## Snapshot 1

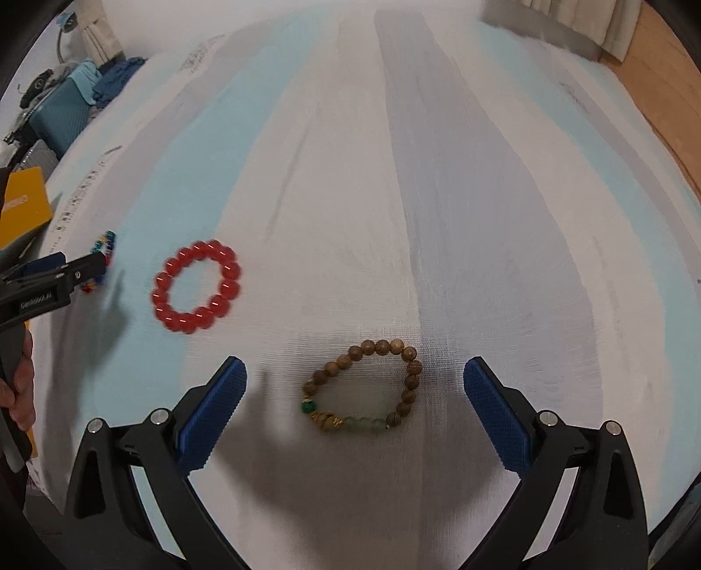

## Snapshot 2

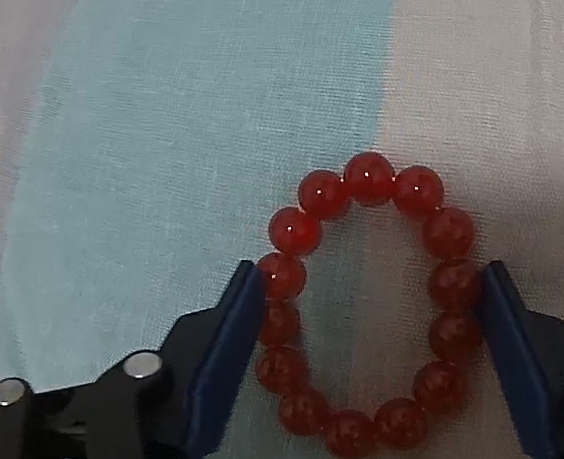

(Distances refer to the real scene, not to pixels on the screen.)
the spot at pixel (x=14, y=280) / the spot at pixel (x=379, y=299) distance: 0.144 m.
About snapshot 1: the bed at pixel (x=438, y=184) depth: 0.205 m.
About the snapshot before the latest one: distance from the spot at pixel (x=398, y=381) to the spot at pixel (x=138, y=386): 0.181 m.
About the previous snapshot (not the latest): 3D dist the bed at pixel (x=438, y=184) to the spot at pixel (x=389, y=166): 0.045 m.
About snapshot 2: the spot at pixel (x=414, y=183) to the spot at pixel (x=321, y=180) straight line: 0.024 m.
